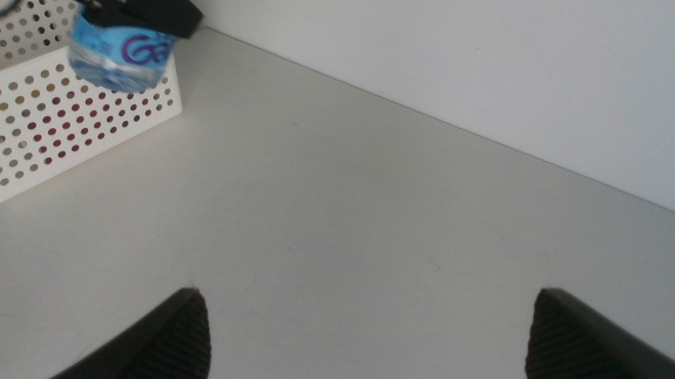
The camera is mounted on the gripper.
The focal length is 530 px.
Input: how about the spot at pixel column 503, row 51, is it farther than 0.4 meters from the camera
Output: Yes.
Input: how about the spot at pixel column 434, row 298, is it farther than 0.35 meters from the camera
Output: Yes.
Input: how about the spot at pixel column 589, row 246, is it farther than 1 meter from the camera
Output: No.
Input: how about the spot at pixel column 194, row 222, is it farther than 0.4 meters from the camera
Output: Yes.
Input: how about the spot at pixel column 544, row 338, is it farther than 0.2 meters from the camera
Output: No.
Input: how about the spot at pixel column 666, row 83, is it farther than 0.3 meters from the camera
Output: Yes.
